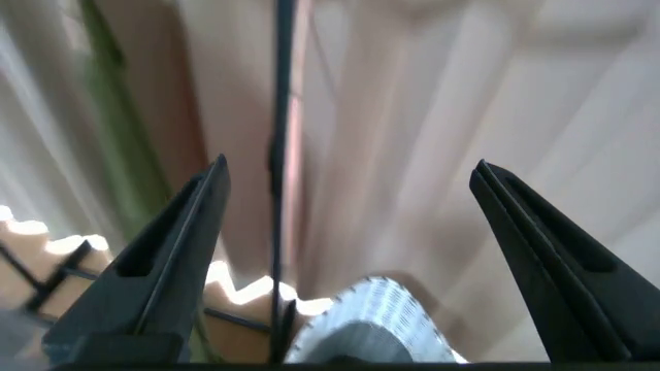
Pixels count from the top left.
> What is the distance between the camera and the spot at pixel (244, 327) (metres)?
1.047 m from the camera.
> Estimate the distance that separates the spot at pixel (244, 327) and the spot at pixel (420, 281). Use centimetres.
Approximately 57.2 cm.
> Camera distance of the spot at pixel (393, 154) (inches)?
Somewhere near 22.6 in.
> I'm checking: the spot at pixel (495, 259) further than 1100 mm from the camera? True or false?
false
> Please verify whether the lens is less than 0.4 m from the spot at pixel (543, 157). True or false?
false
